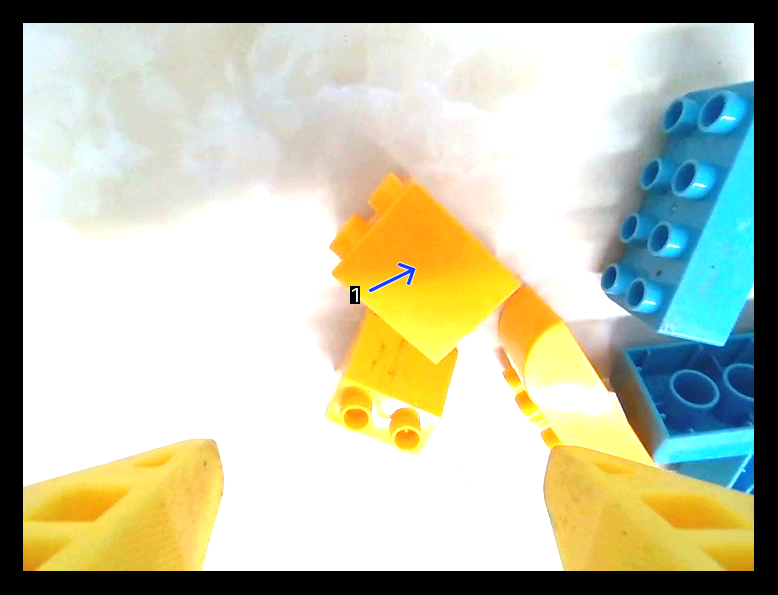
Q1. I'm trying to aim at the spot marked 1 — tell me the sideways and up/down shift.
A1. 0.7 cm to the right and 2.9 cm up

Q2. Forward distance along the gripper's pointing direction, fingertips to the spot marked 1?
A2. around 3.8 cm

